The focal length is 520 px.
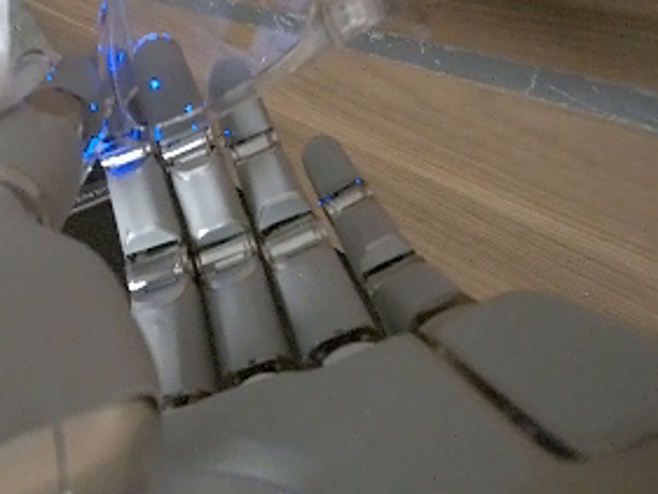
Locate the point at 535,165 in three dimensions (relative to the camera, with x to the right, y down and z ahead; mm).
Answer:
(107, -42, 334)

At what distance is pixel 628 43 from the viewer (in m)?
0.26

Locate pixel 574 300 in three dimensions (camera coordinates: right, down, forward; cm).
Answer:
(14.7, 3.1, 39.2)

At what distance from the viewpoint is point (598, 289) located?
1.213 ft

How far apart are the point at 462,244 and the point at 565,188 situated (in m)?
0.10

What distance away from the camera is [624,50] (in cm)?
26.0

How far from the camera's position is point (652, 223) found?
314mm

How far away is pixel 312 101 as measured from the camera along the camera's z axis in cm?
42.8

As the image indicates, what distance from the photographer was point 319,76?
401 millimetres

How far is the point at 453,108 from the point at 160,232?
0.26m

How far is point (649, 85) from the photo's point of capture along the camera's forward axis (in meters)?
0.27

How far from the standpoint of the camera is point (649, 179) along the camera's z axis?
0.30 m

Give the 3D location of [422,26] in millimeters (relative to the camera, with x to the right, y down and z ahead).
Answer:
(47, -112, 313)

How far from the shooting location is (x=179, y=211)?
122 mm
